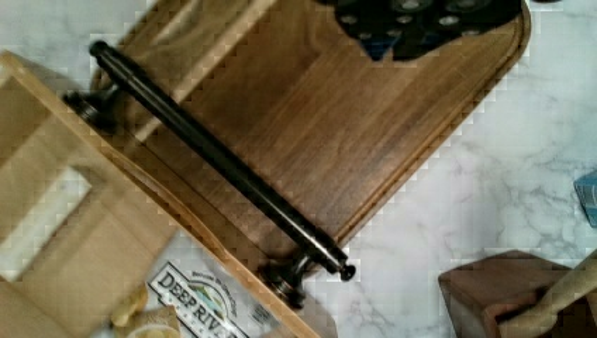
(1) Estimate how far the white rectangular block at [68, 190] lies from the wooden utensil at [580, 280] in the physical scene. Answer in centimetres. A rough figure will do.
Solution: Approximately 41 cm.
